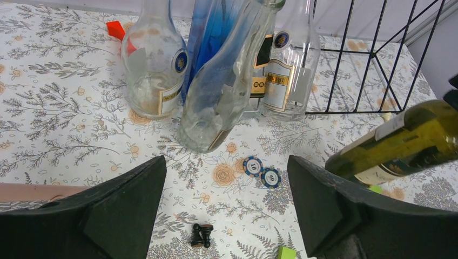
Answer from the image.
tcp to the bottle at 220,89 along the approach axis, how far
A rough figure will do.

13 cm

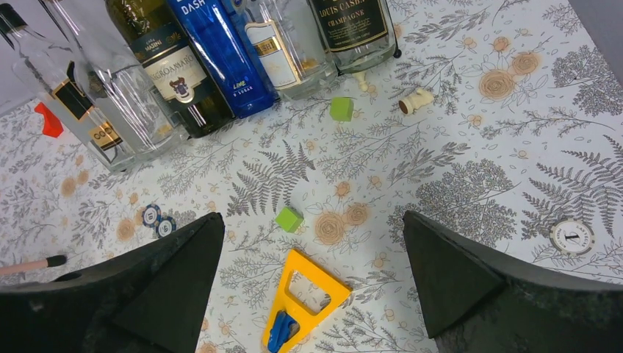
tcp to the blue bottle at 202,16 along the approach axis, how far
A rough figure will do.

32 cm

